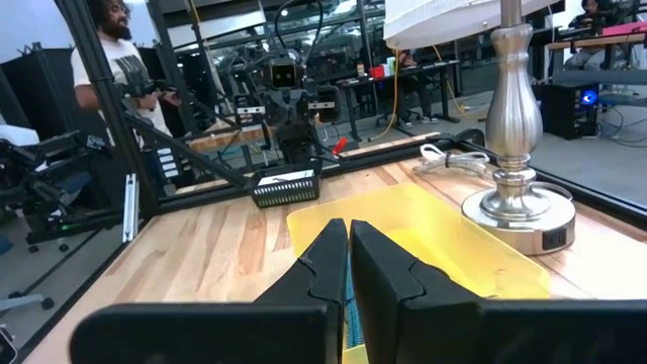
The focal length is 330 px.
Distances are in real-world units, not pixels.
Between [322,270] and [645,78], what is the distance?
3.63 metres

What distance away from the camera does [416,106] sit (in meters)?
4.82

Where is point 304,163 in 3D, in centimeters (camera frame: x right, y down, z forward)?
(-3.7, -4.1, 71.6)

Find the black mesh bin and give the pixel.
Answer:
(286, 192)

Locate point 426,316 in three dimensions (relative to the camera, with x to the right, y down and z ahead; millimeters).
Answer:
(17, 22, 53)

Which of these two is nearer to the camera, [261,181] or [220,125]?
[261,181]

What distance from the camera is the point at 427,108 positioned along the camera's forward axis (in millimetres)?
4695

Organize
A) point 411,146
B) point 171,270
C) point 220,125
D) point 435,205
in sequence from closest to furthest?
1. point 435,205
2. point 171,270
3. point 411,146
4. point 220,125

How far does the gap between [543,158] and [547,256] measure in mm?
2868

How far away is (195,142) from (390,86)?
3.56 metres

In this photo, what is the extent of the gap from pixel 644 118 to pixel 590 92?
2.359 feet

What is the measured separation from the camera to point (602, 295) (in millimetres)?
294

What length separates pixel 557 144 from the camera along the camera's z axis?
294.0cm

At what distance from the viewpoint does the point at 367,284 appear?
83 mm

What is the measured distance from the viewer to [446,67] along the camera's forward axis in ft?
14.46

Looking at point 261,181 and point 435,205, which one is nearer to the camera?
point 435,205

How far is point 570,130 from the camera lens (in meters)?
2.93

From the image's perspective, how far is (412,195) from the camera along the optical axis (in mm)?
454
